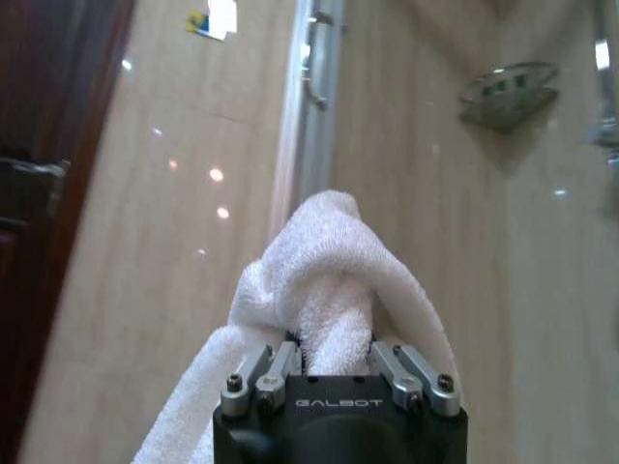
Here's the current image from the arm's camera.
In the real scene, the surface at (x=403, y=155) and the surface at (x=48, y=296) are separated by 1.090 m, point to point.
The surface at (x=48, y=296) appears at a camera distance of 0.778 m.
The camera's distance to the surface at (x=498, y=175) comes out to 1.178 m.
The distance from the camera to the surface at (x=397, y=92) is 1.150 m.
